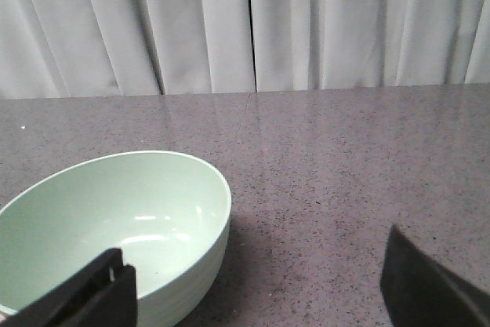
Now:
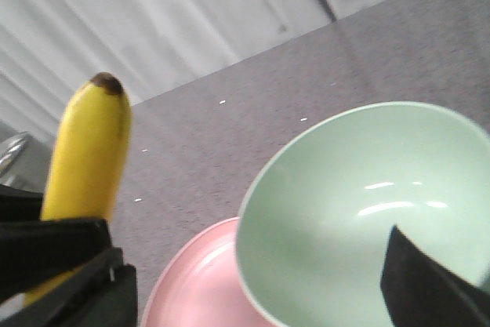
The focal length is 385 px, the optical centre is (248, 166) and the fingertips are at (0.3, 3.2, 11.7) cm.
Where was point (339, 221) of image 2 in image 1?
[101, 242]
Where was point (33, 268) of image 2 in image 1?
out of view
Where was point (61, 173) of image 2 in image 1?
out of view
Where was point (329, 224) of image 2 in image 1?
[90, 243]
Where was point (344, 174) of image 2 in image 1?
[121, 203]
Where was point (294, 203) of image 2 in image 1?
[63, 218]
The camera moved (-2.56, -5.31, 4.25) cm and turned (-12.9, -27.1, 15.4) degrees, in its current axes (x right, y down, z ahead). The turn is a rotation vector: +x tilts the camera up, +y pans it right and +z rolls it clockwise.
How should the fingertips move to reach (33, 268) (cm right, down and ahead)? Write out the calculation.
Same point in image 1: out of view, so can't triangulate
Estimated depth ≈ 17.2 cm
Right of the camera = (x − centre x) × depth / focal length = (33 − 248) × 17.2 / 385 = -9.6 cm
Down from the camera = (y − centre y) × depth / focal length = (268 − 166) × 17.2 / 385 = 4.6 cm
Offset = (right, down, depth) − fingertips = (-9.6, 4.6, 17.2) − (0.3, 3.2, 11.7) = (-9.9, 1.4, 5.5) cm
Would closing now pinch that exact spot? no
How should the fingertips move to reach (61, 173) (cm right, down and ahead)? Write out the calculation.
Same point in image 1: out of view, so can't triangulate
Estimated depth ≈ 18.1 cm
Right of the camera = (x − centre x) × depth / focal length = (61 − 248) × 18.1 / 385 = -8.8 cm
Down from the camera = (y − centre y) × depth / focal length = (173 − 166) × 18.1 / 385 = 0.3 cm
Offset = (right, down, depth) − fingertips = (-8.8, 0.3, 18.1) − (0.3, 3.2, 11.7) = (-9.1, -2.9, 6.4) cm
Would closing now pinch that exact spot? no
